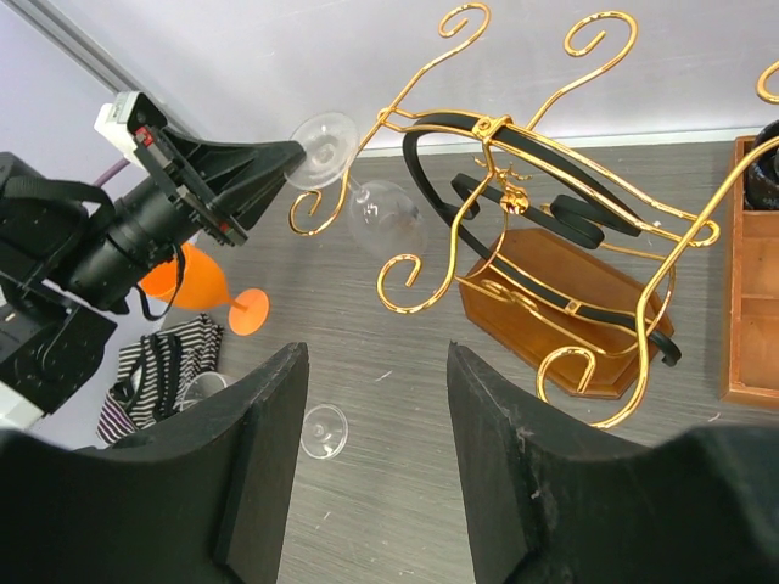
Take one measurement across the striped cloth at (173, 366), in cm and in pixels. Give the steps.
Real size ≈ 20.7 cm
Endpoints: (105, 401), (221, 343)
Apparent size = √((221 − 105)² + (401 − 343)²) = 130 px
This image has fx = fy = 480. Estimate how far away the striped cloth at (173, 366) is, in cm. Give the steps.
Distance = focal length × real size ÷ apparent size = 480 × 20.7 ÷ 130 = 76.4 cm
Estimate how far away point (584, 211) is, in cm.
29.5
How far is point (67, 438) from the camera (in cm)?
72.7
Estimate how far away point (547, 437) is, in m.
0.08
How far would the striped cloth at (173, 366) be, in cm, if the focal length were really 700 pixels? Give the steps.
Distance = focal length × real size ÷ apparent size = 700 × 20.7 ÷ 130 = 111.5 cm
